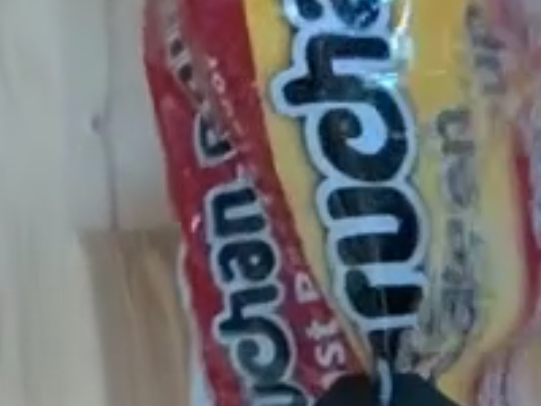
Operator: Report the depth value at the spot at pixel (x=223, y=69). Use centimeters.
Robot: It's about 11.1 centimeters away.
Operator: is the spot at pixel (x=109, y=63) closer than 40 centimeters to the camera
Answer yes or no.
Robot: Yes.
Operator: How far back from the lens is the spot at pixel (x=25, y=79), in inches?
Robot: 7.7 inches.
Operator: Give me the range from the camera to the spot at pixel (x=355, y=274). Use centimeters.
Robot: I'd estimate 10.5 centimeters.
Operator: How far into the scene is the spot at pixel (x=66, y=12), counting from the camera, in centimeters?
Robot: The depth is 19.5 centimeters.
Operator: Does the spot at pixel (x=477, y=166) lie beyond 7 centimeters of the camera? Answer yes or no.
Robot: Yes.
